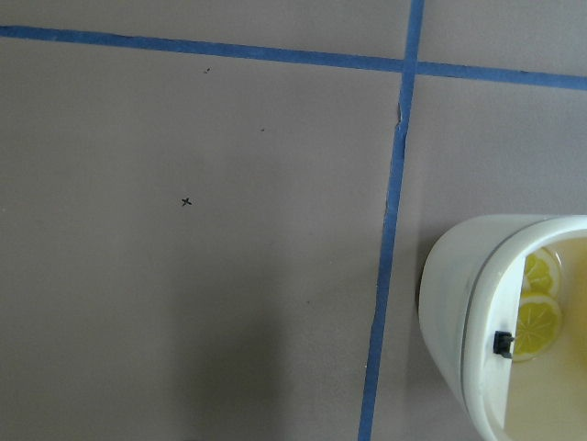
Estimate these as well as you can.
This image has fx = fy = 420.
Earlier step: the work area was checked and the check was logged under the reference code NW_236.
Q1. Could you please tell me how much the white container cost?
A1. I'm sorry, but the price of the white container can't be told from this photo.

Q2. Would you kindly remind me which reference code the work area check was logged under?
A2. The work area check was logged under the reference code NW_236.

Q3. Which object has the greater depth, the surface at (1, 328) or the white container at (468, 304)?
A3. The surface at (1, 328)

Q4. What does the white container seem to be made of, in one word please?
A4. Plastic

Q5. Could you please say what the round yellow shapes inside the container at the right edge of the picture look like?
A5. They look like lemon slices.

